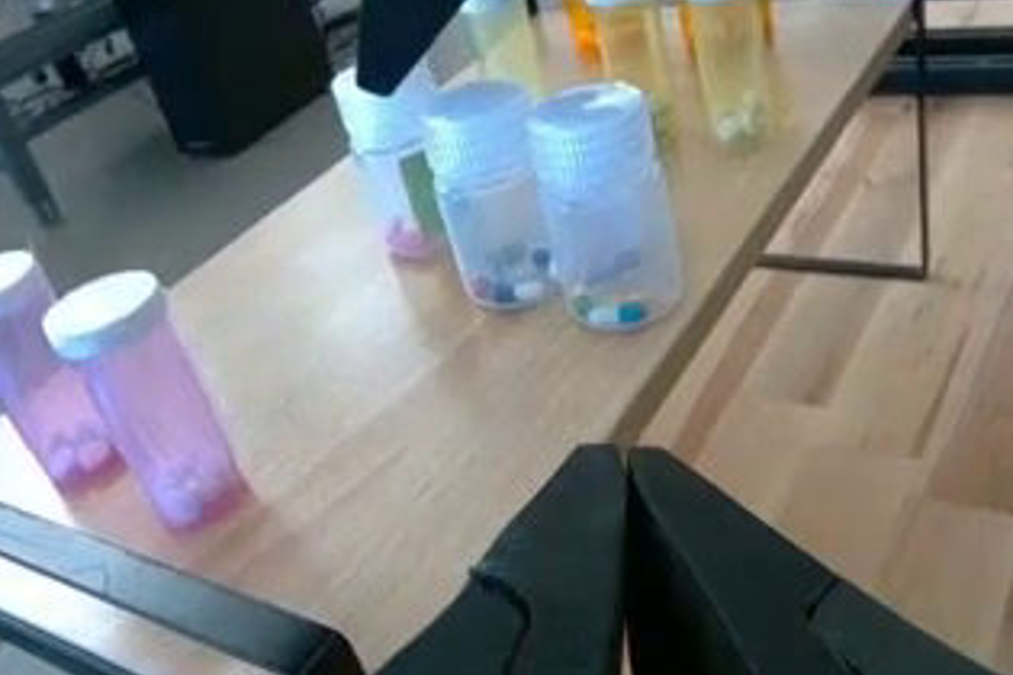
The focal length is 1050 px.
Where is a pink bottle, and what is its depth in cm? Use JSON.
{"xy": [110, 335], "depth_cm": 22.9}
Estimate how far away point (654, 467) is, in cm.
9.9
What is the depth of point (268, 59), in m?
3.289
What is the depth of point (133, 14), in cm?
307.9
